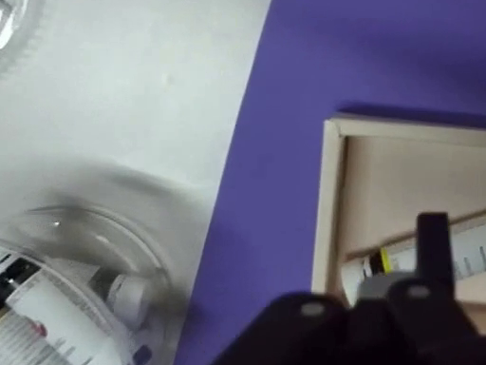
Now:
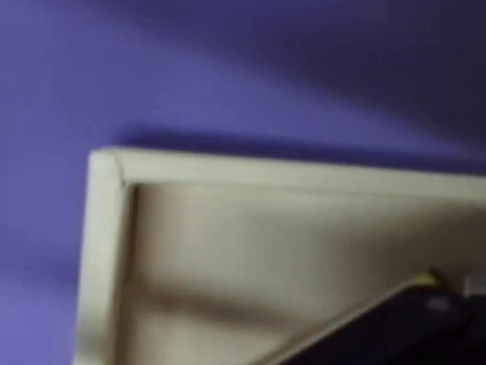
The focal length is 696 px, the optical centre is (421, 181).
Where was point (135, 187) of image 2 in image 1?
[346, 137]
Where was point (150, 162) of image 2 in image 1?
[354, 124]
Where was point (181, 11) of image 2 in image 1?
[373, 35]
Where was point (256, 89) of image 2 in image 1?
[415, 79]
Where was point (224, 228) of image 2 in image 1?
[396, 161]
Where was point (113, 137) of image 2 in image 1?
[336, 108]
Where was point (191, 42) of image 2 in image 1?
[378, 53]
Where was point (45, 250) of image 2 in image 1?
[302, 169]
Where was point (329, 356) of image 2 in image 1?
on the gripper
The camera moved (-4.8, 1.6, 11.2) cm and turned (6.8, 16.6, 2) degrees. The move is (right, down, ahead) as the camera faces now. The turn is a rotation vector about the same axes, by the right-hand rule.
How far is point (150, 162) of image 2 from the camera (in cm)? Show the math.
Same point in image 1: (354, 124)
Lens distortion: small
With the camera's turn undone = (354, 124) rotated by (-6.8, -16.6, -2) degrees = (138, 212)
Disparity in y = 212 - 162 = 50 px
Pixels from centre = 212 - 181 = 31 px
Depth = (focal length * move down - pixels from centre * move ahead) / disparity = (696 * 1.6 - 31 * 11.2) / 50 = (1113.6 - 347.2) / 50 = 766.4 / 50 = 15.3 cm
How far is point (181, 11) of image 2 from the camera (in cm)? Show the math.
Same point in image 1: (373, 35)
Lens distortion: small
With the camera's turn undone = (373, 35) rotated by (-6.8, -16.6, -2) degrees = (159, 119)
Disparity in y = 119 - 11 = 108 px
Pixels from centre = 119 - 181 = -62 px
Depth = (focal length * move down - pixels from centre * move ahead) / disparity = (696 * 1.6 - (-62) * 11.2) / 108 = (1113.6 - (-694.4)) / 108 = 1808 / 108 = 16.7 cm
